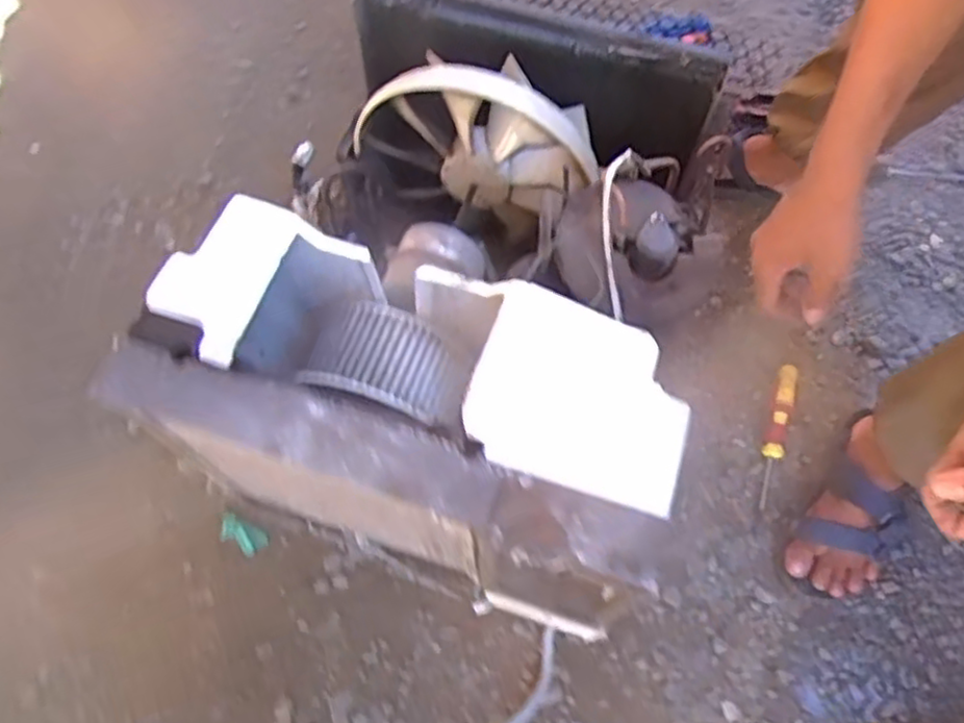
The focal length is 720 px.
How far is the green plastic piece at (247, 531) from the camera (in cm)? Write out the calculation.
Opposite edges: (221, 517), (268, 544)
Physical size across the line of sight ≈ 6.1 cm
Size in pixels = √((268 - 221)² + (544 - 517)²) = 54 px
Depth = focal length × physical size / size in pixels = 720 × 6.1 / 54 = 81.3 cm
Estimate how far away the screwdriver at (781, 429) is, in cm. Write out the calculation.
Opposite edges: (790, 363), (761, 512)
Physical size across the line of sight ≈ 18.2 cm
Size in pixels = √((790 - 761)² + (512 - 363)²) = 152 px
Depth = focal length × physical size / size in pixels = 720 × 18.2 / 152 = 86.2 cm
